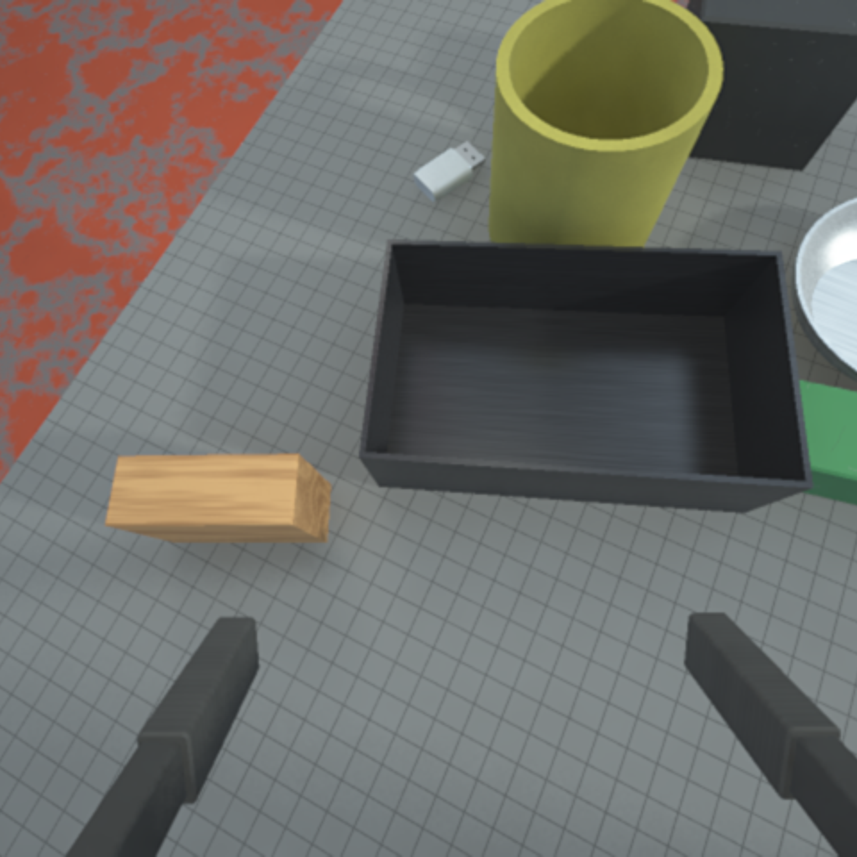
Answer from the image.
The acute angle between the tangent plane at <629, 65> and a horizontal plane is 90 degrees.
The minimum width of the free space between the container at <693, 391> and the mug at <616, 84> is 0.8 cm.
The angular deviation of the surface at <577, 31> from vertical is 0 degrees.
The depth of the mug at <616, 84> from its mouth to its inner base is 7.5 cm.
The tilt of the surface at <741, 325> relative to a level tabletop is 90 degrees.
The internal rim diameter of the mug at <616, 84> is 6.4 cm.
